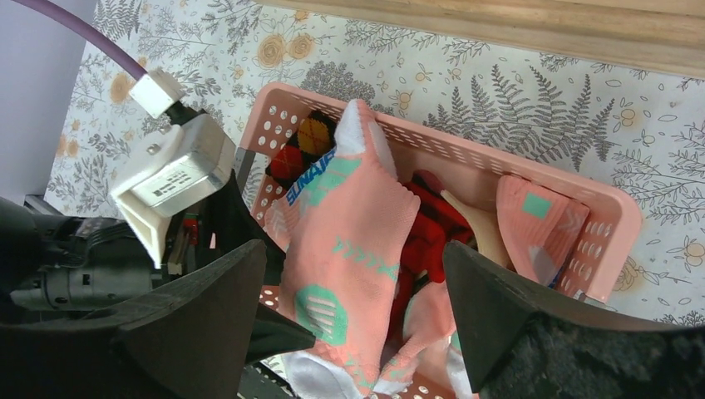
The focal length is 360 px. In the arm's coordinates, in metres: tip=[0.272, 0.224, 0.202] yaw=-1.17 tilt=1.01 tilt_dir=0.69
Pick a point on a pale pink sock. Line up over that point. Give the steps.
Pale pink sock: pixel (429, 322)
Going straight down, the gripper lands at: (432, 238)
Gap right in the image ≈ -0.001 m
Gap up in the image ≈ -0.061 m
Image right, in the arm's axes = (cos(yaw), sin(yaw)) = (cos(-1.17), sin(-1.17)) = (0.390, -0.921)
Image up, in the arm's axes = (-sin(yaw), cos(yaw)) = (0.921, 0.390)
Move = gap right · image right + gap up · image up = -0.001 · (0.390, -0.921) + (-0.061) · (0.921, 0.390) = (-0.057, -0.023) m
Target = tip + move = (0.272, 0.224) + (-0.057, -0.023) = (0.215, 0.201) m
Distance to move = √((-0.057)² + (-0.023)²) = 0.061 m
Lined up already (within 0.02 m)? 0.061 ≥ 0.02, so no
